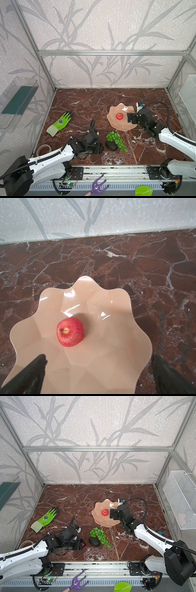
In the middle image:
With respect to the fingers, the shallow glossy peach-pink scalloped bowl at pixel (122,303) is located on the right.
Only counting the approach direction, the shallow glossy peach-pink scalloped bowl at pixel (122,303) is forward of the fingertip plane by 12.7 cm.
